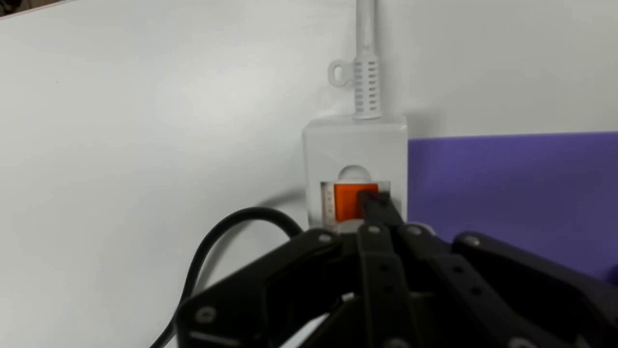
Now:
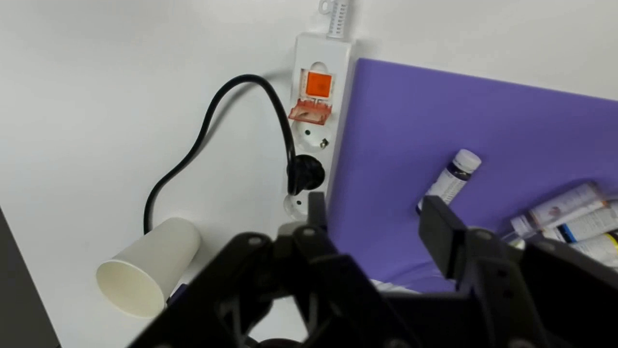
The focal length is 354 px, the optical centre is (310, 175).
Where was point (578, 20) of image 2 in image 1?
out of view
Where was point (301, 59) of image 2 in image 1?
[317, 167]
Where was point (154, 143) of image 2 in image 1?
[113, 322]
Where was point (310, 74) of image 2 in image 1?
[338, 188]
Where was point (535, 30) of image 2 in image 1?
out of view
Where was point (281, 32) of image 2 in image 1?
[275, 126]
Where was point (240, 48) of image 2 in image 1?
[215, 162]
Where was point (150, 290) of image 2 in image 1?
out of view
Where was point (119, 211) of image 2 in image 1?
out of view
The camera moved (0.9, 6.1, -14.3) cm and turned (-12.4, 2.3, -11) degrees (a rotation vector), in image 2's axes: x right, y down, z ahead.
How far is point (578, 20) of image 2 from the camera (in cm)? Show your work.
In image 1: out of view, so can't triangulate
Depth by eye ≈ 28.3 cm
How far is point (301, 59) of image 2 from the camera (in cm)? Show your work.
In image 1: (317, 167)
Lens distortion: small
With the camera's turn undone = (317, 167) rotated by (12.4, -2.3, 11) degrees = (312, 89)
Disparity in y = 89 - 59 = 30 px
Pixels from centre = 89 - 175 = -86 px
Depth = (focal length · move down - pixels from centre · move ahead) / disparity = (354 · 6.1 - (-86) · (-14.3)) / 30 = (2159.4 - 1229.8) / 30 = 929.6 / 30 = 31.0 cm
